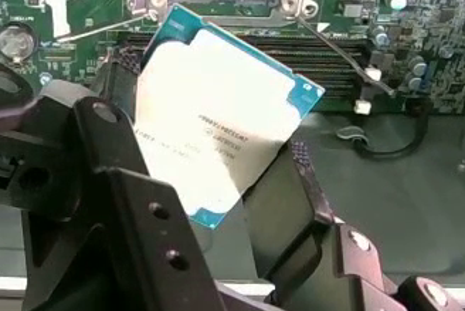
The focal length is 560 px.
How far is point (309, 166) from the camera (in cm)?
14.7
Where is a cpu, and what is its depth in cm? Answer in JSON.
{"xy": [219, 129], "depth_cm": 14.7}
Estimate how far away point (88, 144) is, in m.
0.104
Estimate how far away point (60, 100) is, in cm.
12.4
